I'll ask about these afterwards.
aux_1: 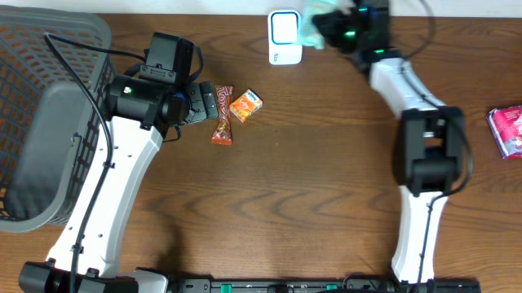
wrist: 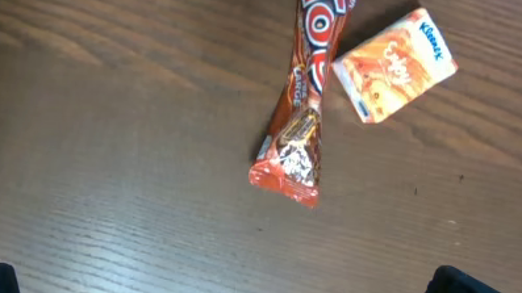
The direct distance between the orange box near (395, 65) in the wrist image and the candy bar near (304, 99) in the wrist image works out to 67mm.
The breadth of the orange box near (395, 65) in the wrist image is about 53mm.
